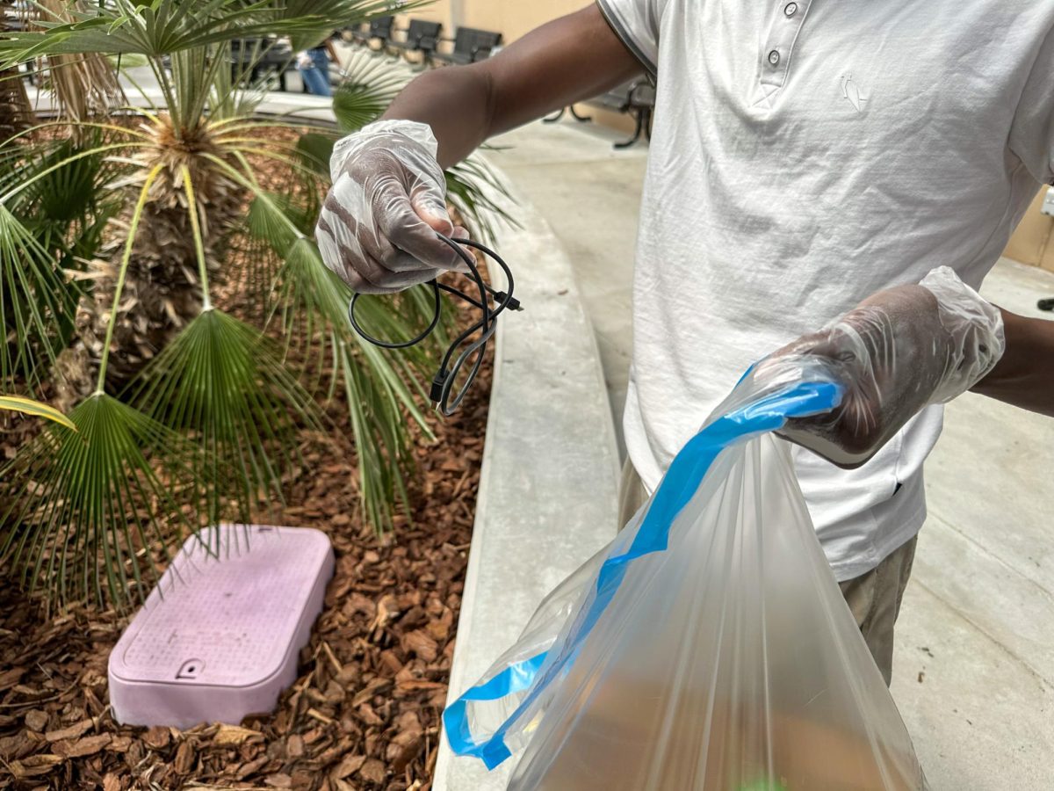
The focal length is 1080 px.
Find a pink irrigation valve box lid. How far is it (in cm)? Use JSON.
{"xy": [220, 627], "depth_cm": 166.9}
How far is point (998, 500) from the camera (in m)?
2.34
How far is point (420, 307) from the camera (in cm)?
213.0
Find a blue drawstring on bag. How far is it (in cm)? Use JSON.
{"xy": [620, 561], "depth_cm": 87.9}
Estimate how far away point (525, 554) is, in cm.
182.6
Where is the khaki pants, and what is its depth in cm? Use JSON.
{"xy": [857, 591], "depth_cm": 109.1}
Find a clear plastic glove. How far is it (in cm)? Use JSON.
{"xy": [894, 362], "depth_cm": 83.9}
